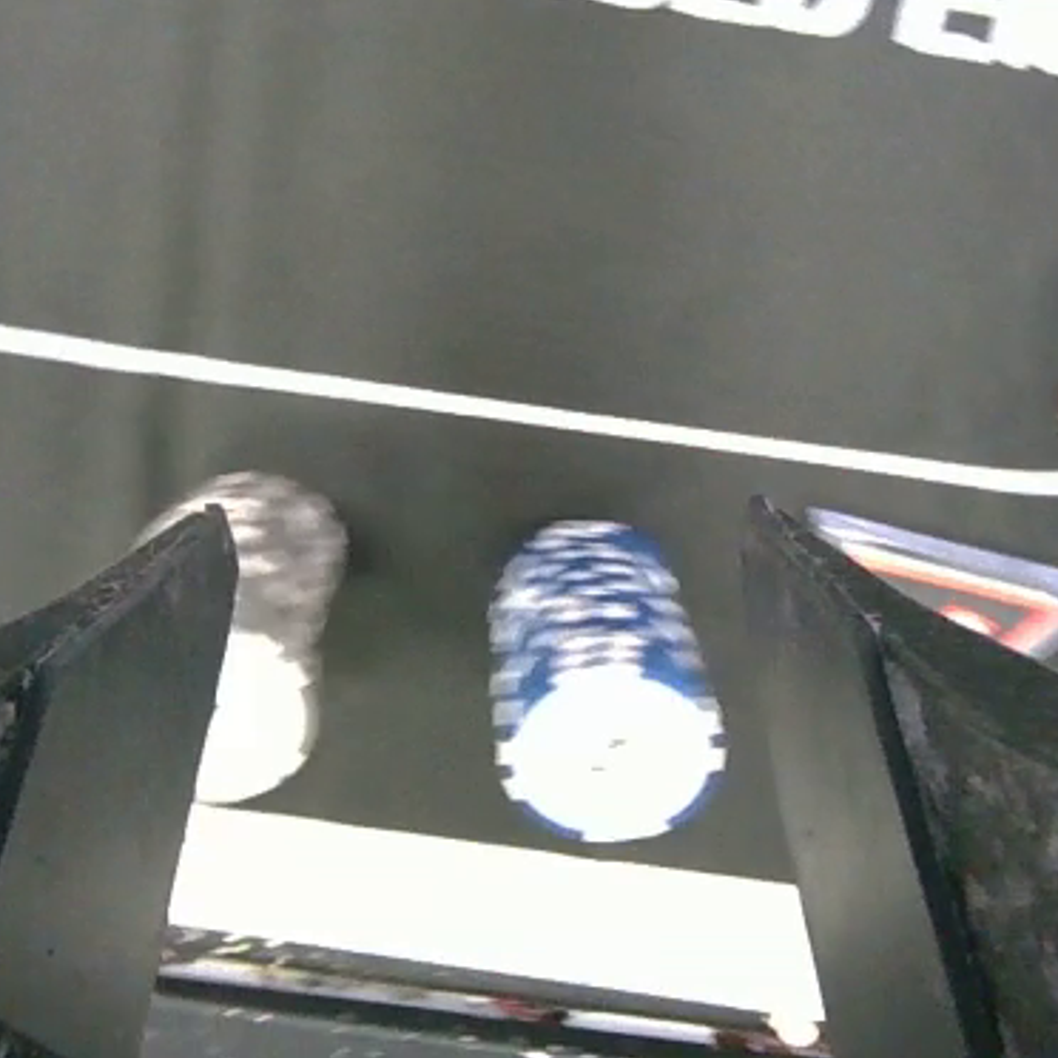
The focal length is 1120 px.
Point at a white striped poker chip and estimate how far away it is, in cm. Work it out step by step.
Pixel: (615, 755)
Edges: (523, 714), (701, 796)
Span in the image = √((701 − 523)² + (796 − 714)²) = 196 px
Physical span ≈ 3.9 cm
Depth = focal length × physical span ÷ span in the image = 1120 × 3.9 ÷ 196 = 22.3 cm
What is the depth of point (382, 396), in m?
0.264
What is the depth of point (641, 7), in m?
0.238
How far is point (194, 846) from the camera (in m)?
0.302
